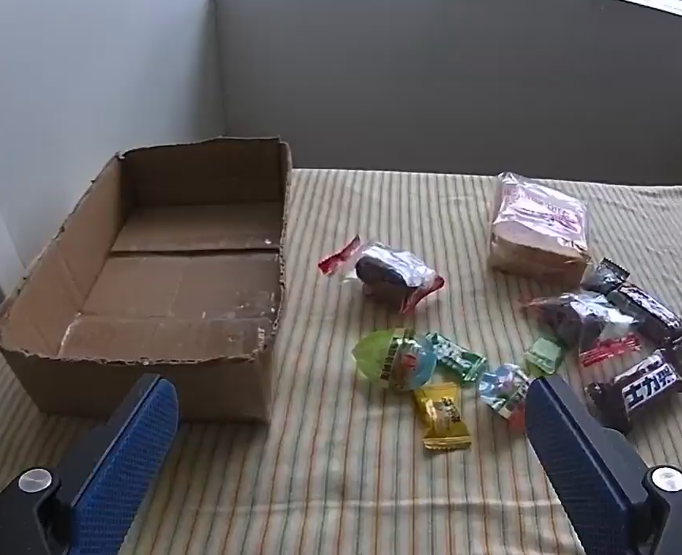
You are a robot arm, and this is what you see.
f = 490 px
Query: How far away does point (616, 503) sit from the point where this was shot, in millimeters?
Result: ~65 mm
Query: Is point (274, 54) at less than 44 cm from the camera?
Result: no
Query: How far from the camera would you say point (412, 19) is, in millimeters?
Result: ~749 mm
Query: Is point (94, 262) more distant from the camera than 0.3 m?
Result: yes
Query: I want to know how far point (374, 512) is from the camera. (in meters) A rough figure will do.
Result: ~0.22 m
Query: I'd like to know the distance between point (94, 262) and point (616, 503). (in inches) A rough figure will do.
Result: ~15 in
